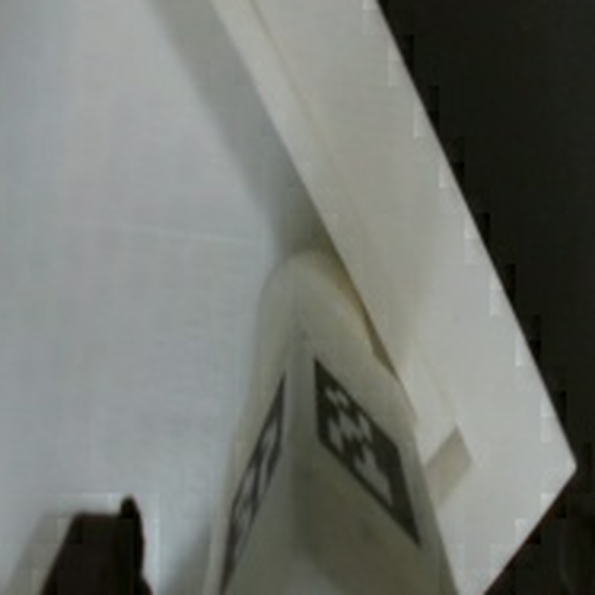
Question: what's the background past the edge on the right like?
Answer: Very dark, almost black.

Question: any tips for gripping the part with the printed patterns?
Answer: Grip it on the plain areas so the printed patterns stay visible and don't get scuffed.

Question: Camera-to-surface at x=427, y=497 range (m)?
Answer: Somewhere near 0.094 m.

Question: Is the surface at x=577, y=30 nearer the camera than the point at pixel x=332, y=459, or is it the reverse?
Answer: I'd say the point at pixel x=332, y=459.

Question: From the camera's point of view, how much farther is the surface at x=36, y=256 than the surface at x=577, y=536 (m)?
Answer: It's 0.068 m farther away.

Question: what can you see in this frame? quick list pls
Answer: A pale rounded piece with black-and-white markers, a white panel with a raised edge, and a dark object at the bottom left.

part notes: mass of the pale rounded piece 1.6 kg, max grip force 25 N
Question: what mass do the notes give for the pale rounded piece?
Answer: The notes give its mass as 1.6 kg.

